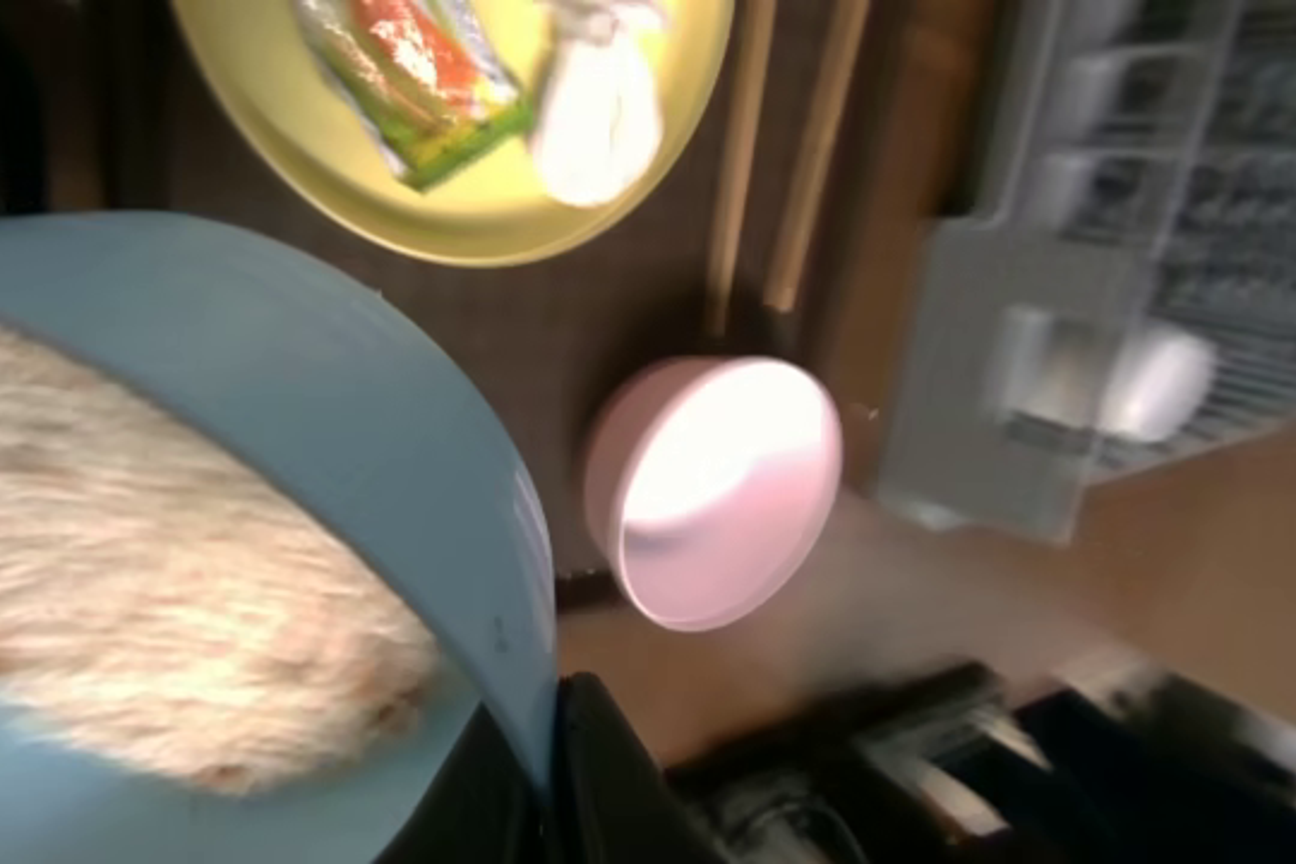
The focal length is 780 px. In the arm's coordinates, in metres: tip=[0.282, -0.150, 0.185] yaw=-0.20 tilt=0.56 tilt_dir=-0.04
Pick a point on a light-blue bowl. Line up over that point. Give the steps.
Light-blue bowl: pixel (226, 325)
Spot straight below the gripper: (222, 349)
Offset right in the image ≈ -0.026 m
Offset up in the image ≈ 0.048 m
Image right, in the arm's axes = (cos(yaw), sin(yaw)) = (cos(-0.20), sin(-0.20)) = (0.980, -0.199)
Image up, in the arm's axes = (-sin(yaw), cos(yaw)) = (0.199, 0.980)
Move = offset right * image right + offset up * image up = -0.026 * (0.980, -0.199) + 0.048 * (0.199, 0.980) = (-0.016, 0.052) m
New position = tip + move = (0.282, -0.150) + (-0.016, 0.052) = (0.266, -0.098) m
Distance to move = sqrt((-0.016)^2 + 0.052^2) = 0.054 m
Already lined up (within 0.02 m)? 0.054 >= 0.02, so no
